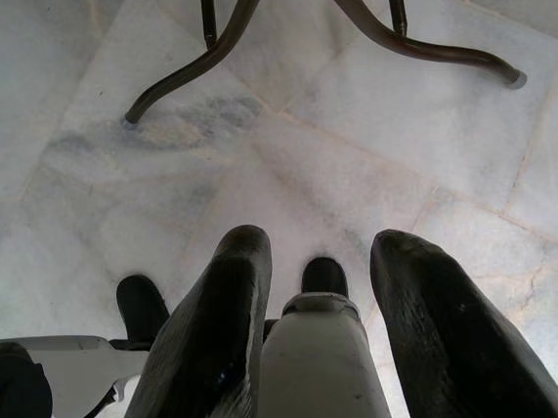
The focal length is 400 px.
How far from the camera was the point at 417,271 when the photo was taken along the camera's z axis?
0.244 feet

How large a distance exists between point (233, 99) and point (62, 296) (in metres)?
0.453

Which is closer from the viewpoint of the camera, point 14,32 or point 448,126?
point 448,126

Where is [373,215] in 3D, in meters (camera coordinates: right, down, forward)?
(0.152, 0.010, 0.629)

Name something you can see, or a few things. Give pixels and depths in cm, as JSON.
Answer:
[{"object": "floor", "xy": [361, 140], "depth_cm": 64.3}]

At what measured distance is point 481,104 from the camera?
627 mm

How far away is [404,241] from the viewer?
8.8cm

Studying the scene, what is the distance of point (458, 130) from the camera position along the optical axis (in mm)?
627

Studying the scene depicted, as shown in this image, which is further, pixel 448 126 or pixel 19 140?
pixel 19 140

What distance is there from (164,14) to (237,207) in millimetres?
378

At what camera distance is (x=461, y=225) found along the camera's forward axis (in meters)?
0.612

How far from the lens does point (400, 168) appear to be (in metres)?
0.631

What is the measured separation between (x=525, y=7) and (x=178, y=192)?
646mm

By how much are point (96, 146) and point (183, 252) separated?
0.828ft

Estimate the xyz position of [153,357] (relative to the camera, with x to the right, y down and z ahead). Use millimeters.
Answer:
(-20, 24, 63)

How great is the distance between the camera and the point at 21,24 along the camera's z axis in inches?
30.37

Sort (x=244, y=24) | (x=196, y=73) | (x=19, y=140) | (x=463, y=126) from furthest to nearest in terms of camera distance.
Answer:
1. (x=19, y=140)
2. (x=463, y=126)
3. (x=196, y=73)
4. (x=244, y=24)

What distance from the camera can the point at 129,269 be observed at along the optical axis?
0.673 metres
